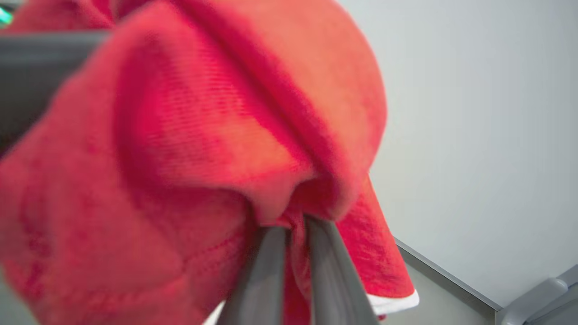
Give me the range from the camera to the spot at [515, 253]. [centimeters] 48.0 centimeters
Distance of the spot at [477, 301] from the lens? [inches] 24.4 inches
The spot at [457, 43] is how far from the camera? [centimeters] 42.9 centimeters
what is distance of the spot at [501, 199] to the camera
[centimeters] 46.8 centimeters
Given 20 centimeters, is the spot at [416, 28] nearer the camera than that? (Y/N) N
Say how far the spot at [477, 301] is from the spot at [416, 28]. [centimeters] 76.3 centimeters
